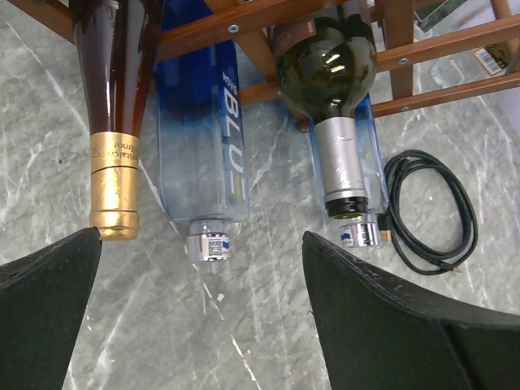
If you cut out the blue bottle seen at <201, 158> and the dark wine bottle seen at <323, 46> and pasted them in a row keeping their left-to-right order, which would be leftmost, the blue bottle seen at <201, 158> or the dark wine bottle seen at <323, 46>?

The blue bottle

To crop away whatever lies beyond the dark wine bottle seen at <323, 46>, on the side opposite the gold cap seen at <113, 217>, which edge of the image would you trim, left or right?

Right

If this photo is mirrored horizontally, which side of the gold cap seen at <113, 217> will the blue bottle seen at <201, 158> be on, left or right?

Left

